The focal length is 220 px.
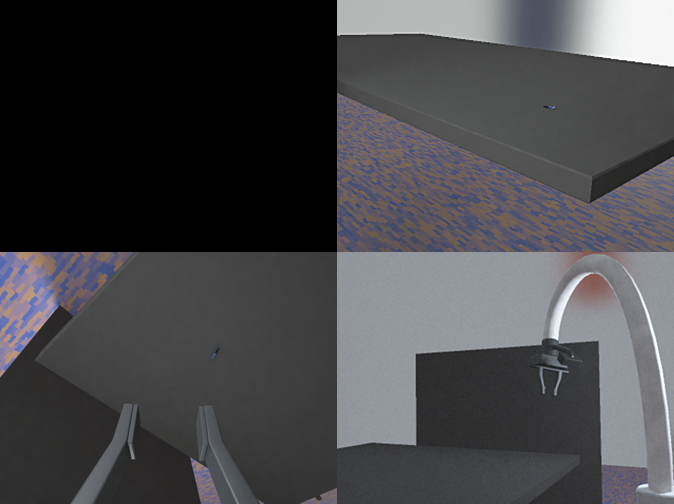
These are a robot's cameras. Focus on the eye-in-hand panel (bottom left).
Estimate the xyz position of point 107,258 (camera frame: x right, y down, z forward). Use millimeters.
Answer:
(-281, -548, 994)

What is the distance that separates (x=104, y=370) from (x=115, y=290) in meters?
0.12

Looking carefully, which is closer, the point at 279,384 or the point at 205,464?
the point at 279,384

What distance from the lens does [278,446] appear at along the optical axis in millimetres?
526

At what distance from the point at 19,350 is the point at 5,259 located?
456 mm

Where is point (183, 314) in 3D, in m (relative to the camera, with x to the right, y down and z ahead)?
(0.020, -0.087, 0.297)

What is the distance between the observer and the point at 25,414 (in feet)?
1.95

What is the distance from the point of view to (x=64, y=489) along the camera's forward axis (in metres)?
0.55

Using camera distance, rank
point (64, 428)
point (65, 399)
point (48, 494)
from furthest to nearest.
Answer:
point (65, 399), point (64, 428), point (48, 494)

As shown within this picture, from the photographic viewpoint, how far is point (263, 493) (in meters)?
0.68

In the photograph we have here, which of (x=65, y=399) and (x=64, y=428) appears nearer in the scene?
(x=64, y=428)

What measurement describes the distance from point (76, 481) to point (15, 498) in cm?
15.5

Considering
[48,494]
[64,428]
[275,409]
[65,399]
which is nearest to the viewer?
[275,409]

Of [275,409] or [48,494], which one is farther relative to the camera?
[48,494]

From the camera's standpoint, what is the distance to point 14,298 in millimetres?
1044

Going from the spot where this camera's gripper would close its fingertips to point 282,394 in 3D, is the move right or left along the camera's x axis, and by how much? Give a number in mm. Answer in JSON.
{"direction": "right", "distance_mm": 218}

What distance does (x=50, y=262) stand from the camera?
0.98 meters

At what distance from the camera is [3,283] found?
100.2cm

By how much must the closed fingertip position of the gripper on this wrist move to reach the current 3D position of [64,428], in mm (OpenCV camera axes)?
(-317, 136, 547)

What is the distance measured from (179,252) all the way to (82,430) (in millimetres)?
638

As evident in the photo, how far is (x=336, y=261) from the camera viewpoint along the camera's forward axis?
0.922ft

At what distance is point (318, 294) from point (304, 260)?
58 mm

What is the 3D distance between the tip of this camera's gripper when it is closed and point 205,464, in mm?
462

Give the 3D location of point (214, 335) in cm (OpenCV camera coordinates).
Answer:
(6.8, -6.4, 32.2)

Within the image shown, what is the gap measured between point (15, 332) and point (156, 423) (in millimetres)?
1110

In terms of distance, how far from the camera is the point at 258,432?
1.583ft
